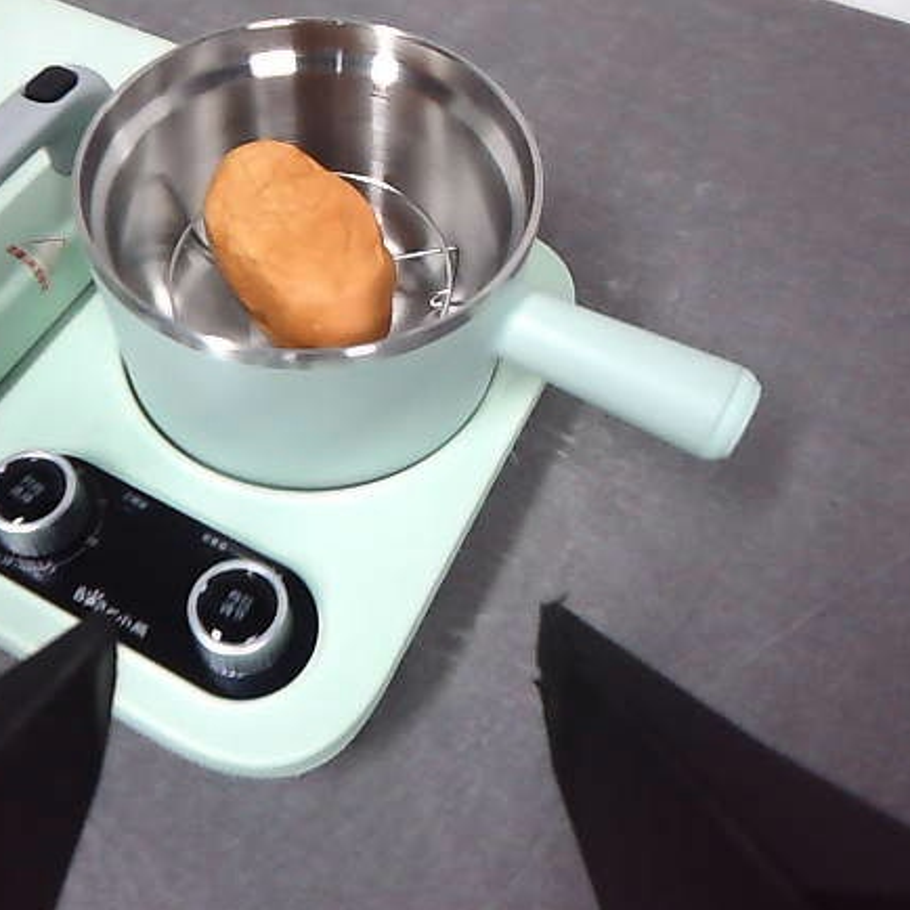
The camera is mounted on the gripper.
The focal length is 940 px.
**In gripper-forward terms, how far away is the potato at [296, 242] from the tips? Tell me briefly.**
20.2 centimeters or so.

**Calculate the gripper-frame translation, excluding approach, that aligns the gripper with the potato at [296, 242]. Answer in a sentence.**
Shift it 0.9 centimeters left and 1.3 centimeters up.

